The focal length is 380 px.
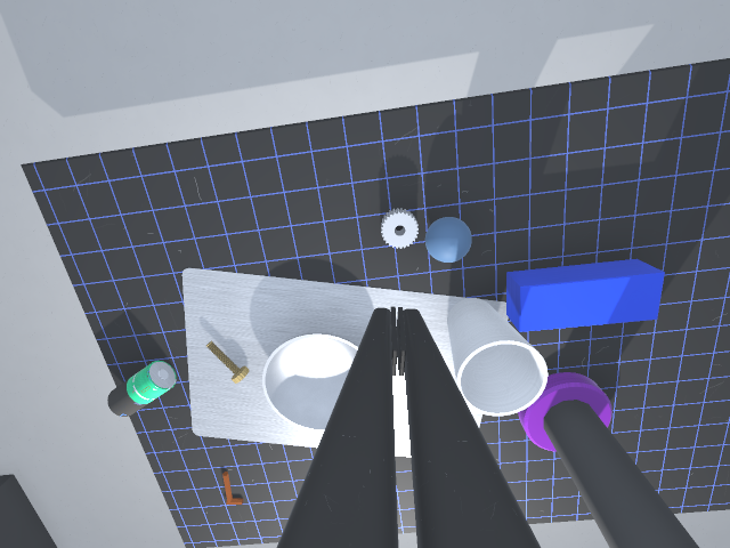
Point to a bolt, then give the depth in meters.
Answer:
(228, 363), 0.391 meters

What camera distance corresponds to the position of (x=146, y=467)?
57.33 inches

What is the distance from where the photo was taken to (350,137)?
324mm

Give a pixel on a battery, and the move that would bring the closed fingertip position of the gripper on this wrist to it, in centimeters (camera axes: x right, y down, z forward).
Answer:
[142, 388], offset (-23.5, 9.6, 22.1)

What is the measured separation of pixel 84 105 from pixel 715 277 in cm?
133.9

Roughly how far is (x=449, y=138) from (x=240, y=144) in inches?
7.07

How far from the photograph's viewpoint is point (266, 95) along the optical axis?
0.996 metres

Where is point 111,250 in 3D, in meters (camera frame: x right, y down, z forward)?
(-0.243, -0.022, 0.365)

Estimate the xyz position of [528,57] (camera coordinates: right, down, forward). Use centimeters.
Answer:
(40.9, -54.0, 95.2)

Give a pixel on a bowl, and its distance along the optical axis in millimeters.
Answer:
(308,378), 404 millimeters

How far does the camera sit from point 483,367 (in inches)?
13.66

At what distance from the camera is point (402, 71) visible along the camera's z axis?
0.969 metres

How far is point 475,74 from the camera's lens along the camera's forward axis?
968 millimetres

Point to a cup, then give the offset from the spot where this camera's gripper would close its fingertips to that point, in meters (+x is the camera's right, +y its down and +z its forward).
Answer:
(496, 367), offset (0.105, 0.065, 0.183)

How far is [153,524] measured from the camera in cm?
156.4

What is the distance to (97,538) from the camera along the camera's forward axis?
63.00 inches

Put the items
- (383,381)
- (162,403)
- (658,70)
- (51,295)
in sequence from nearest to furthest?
(383,381) → (658,70) → (162,403) → (51,295)

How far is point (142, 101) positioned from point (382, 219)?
987mm

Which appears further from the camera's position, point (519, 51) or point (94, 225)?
point (519, 51)

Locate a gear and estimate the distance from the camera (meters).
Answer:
(402, 234), 0.335 meters

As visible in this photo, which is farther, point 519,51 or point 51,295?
point 51,295

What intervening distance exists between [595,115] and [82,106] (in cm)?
121.7

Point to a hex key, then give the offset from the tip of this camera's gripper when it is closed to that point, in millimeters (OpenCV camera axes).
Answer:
[228,491], offset (-178, 245, 303)
